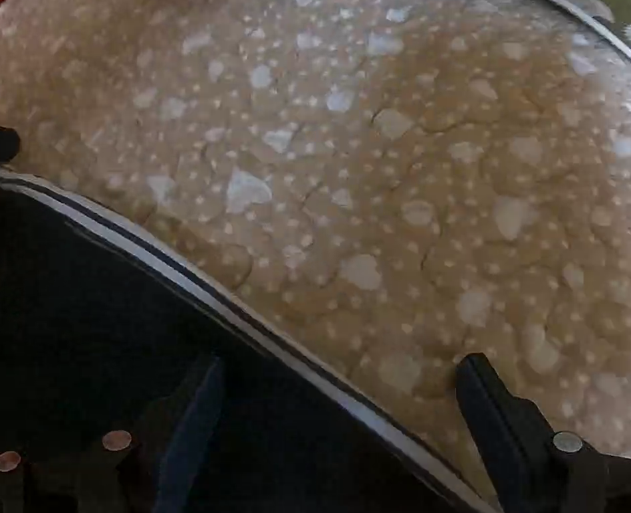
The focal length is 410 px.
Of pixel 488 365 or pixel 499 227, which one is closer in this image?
pixel 488 365

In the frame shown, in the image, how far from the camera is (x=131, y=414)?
0.118 meters

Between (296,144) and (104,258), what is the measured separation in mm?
83

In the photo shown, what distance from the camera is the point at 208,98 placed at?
6.58 inches

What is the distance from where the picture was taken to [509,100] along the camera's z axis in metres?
0.147

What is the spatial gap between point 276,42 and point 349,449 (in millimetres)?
173

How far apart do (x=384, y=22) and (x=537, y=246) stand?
12.8 cm

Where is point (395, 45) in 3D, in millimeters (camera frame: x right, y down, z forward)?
(35, -96, 167)

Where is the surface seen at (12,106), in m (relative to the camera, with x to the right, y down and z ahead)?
(-0.203, -0.097, 0.204)

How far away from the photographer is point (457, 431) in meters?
0.107

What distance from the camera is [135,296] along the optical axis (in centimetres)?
13.0

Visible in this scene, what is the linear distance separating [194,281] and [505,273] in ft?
0.324

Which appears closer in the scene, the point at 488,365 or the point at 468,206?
the point at 488,365

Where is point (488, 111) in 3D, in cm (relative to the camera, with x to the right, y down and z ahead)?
(6.9, -5.8, 14.7)

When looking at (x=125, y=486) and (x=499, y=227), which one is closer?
(x=125, y=486)

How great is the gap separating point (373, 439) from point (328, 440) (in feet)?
0.042

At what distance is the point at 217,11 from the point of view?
0.647 feet

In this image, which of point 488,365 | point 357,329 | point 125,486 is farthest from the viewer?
point 357,329

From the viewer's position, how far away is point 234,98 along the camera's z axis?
0.165 m

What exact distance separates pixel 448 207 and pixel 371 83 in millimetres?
65

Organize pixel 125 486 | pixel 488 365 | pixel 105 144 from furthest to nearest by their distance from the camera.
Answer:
pixel 105 144 → pixel 488 365 → pixel 125 486

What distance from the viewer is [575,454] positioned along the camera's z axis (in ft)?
0.208

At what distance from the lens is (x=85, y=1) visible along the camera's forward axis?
25.3 cm
